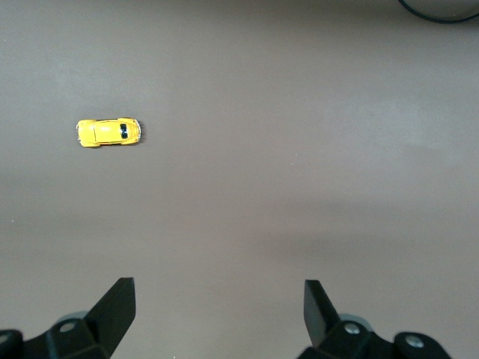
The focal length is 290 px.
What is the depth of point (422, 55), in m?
0.54
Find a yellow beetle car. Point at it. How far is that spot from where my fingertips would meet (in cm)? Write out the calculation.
Where the fingertips would meet: pixel (222, 286), depth ≈ 16.4 cm
Yellow beetle car: pixel (117, 131), depth ≈ 49.4 cm
Forward = object depth - fingertip depth = 49.4 - 16.4 = 33.0 cm
Right of the fingertips ≈ -20.2 cm
Down from the fingertips ≈ -14.4 cm
Straight-line distance = √(forward² + right² + down²) = √(33.0² + (-20.2)² + (-14.4)²) = 41.3 cm
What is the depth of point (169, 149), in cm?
53.7
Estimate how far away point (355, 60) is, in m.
0.53
